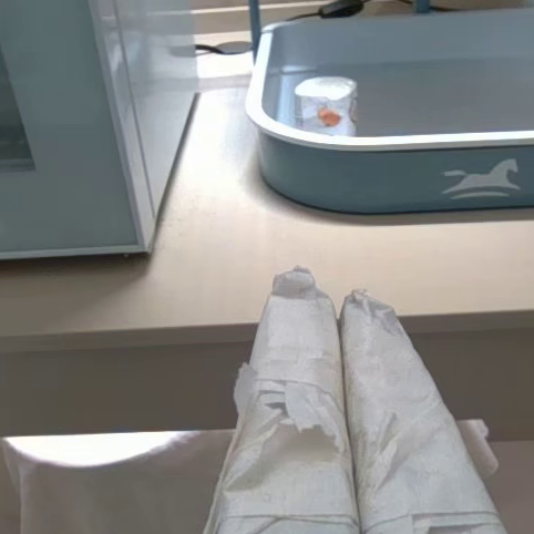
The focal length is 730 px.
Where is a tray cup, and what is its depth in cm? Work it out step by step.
Location: (326, 104)
Opposite edges: (297, 106), (355, 106)
Size in the image = 355 - 297 = 58 px
Physical size ≈ 4.6 cm
Depth = focal length * physical size / size in the image = 730 * 4.6 / 58 = 57.9 cm
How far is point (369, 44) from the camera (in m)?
0.79
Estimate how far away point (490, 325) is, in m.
0.46
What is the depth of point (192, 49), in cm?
73.7
